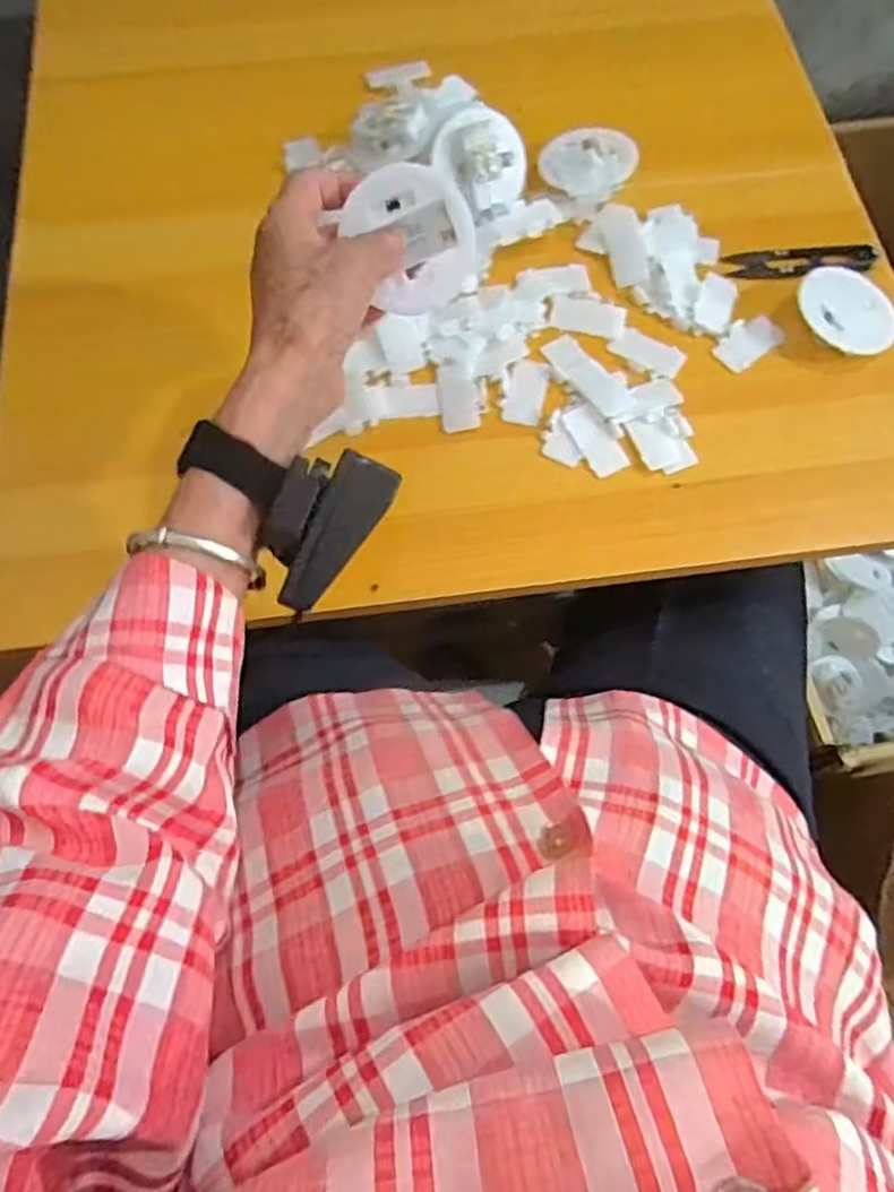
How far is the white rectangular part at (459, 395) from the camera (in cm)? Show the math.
Edges: (454, 364), (462, 432)
True size ≈ 4.3 cm
Apparent size = √((462 - 454)² + (432 - 364)²) = 68 px
Focal length ≈ 740 px
Depth = focal length × true size / apparent size = 740 × 4.3 / 68 = 46.8 cm
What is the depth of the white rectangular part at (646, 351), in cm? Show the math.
Edges: (608, 342), (679, 373)
True size ≈ 5.0 cm
Apparent size = √((679 - 608)² + (373 - 342)²) = 77 px
Depth = focal length × true size / apparent size = 740 × 5.0 / 77 = 48.1 cm
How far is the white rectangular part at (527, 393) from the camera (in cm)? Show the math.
Edges: (526, 359), (526, 427)
True size ≈ 4.3 cm
Apparent size = 427 - 359 = 68 px
Depth = focal length × true size / apparent size = 740 × 4.3 / 68 = 46.8 cm
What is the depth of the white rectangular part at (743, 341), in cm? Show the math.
Edges: (719, 362), (773, 322)
True size ≈ 4.4 cm
Apparent size = √((773 - 719)² + (362 - 322)²) = 67 px
Depth = focal length × true size / apparent size = 740 × 4.4 / 67 = 48.6 cm
